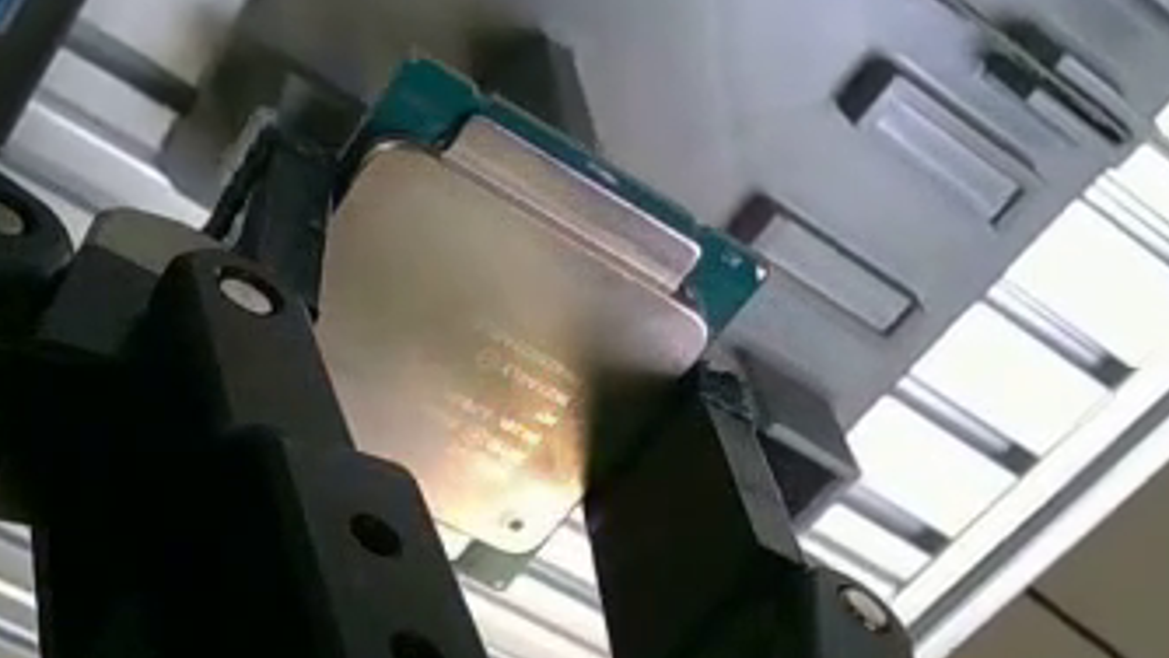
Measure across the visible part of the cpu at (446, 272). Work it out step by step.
True size ~ 3.5 cm
Edge pixels: (338, 182), (596, 398)
Size in pixels = sqrt((596 - 338)**2 + (398 - 182)**2) = 336 px
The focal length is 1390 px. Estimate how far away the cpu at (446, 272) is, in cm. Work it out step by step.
Depth = focal length * true size / size in pixels = 1390 * 3.5 / 336 = 14.5 cm
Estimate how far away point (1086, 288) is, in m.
0.410
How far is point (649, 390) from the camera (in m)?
0.144
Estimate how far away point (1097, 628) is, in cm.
155.3
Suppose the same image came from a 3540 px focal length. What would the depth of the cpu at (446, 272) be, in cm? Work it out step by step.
Depth = focal length * true size / size in pixels = 3540 * 3.5 / 336 = 36.9 cm
